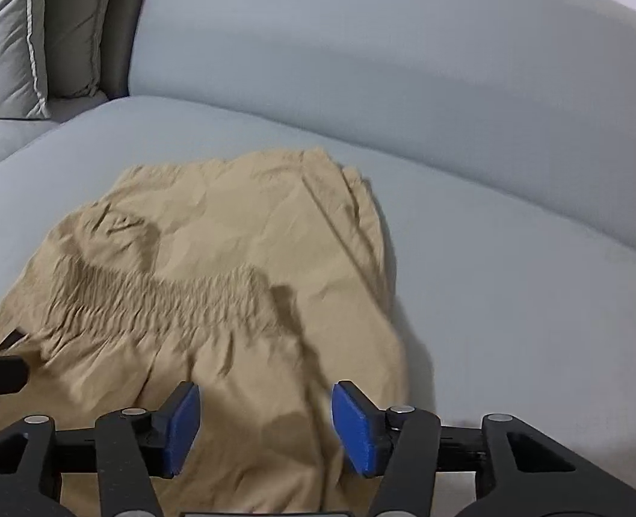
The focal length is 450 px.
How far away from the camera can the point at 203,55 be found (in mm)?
600

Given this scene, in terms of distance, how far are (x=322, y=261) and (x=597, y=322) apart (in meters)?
0.255

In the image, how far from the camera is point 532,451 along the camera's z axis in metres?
0.082

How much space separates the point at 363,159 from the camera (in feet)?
1.663

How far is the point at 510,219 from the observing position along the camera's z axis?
1.440 ft

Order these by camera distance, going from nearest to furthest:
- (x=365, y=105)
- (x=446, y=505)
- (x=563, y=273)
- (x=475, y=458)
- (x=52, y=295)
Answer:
(x=475, y=458)
(x=446, y=505)
(x=52, y=295)
(x=563, y=273)
(x=365, y=105)

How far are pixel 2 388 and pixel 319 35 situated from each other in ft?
1.678

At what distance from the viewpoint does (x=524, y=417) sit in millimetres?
281

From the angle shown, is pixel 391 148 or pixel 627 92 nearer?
pixel 627 92

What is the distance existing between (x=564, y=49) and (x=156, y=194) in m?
0.460

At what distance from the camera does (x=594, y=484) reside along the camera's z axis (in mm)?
63

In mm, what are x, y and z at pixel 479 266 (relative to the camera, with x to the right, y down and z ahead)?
(146, 7, 385)

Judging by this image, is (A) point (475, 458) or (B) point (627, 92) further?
(B) point (627, 92)

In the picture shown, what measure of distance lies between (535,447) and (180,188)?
16.19 inches

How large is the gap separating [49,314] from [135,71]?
0.543 metres

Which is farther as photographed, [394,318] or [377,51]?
[377,51]

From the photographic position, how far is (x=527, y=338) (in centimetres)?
33.1

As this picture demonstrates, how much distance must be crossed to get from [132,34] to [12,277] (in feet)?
1.627

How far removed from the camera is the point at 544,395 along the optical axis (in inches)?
11.59

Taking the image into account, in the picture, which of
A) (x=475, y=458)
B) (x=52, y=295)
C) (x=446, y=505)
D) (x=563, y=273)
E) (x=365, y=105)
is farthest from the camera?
(x=365, y=105)

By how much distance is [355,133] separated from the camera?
542mm

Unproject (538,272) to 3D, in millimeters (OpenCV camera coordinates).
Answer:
(208, 11, 384)

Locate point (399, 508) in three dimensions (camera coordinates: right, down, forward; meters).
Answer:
(0.014, 0.040, 0.063)
